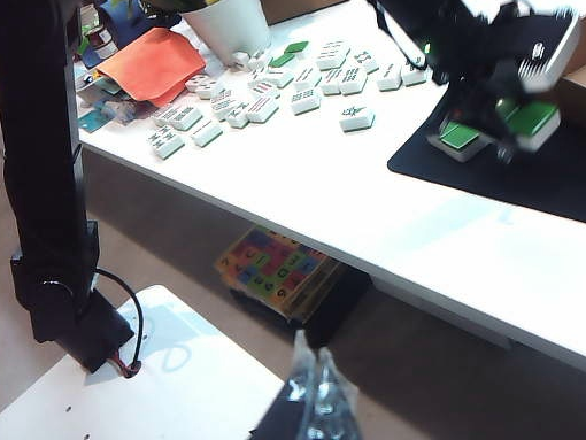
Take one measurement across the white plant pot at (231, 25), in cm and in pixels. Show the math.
True span ≈ 13.4 cm
Edge pixels: (203, 41), (261, 11)
Span in pixels = √((261 - 203)² + (41 - 11)²) = 65 px
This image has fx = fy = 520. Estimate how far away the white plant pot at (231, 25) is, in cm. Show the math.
Distance from the camera = focal length × true span / span in pixels = 520 × 13.4 / 65 = 107.2 cm
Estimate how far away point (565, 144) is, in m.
0.548
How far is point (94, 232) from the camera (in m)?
0.531
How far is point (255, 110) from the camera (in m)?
0.843
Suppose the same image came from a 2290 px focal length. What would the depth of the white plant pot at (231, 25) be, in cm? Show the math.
Distance from the camera = focal length × true span / span in pixels = 2290 × 13.4 / 65 = 472.1 cm
